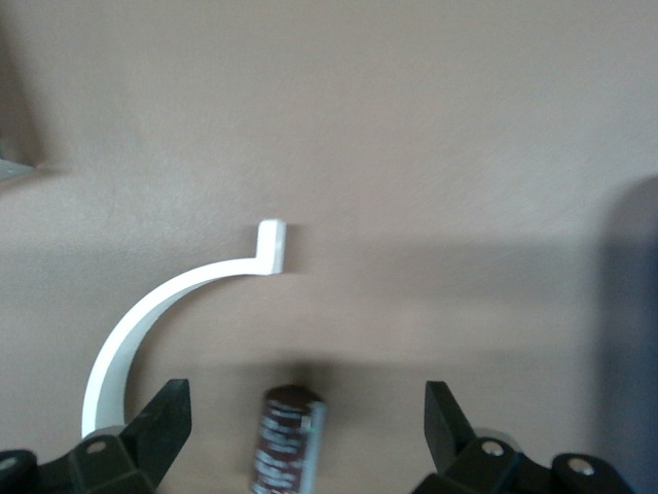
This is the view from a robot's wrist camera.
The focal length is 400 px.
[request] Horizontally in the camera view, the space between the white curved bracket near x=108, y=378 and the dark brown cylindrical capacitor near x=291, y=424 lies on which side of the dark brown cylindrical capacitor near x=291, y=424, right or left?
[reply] left
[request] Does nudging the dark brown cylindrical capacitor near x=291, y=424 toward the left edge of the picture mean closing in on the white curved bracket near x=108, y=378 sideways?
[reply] yes
